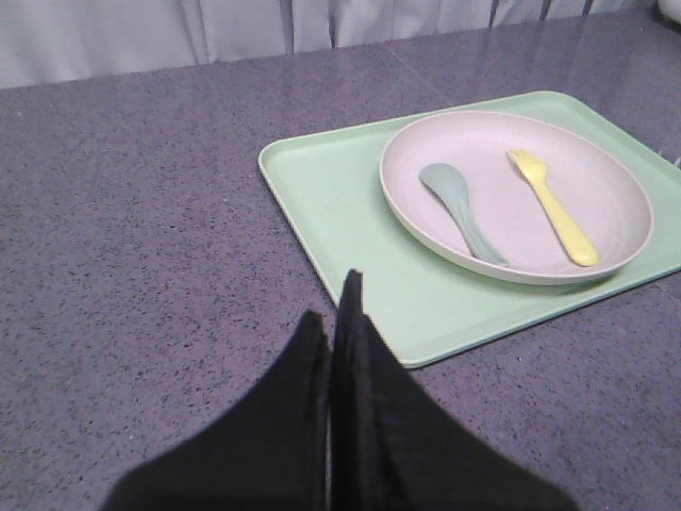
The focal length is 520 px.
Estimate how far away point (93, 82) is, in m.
0.590
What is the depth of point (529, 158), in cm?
49.3
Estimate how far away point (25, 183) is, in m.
0.453
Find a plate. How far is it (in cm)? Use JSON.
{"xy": [597, 188], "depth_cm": 47.0}
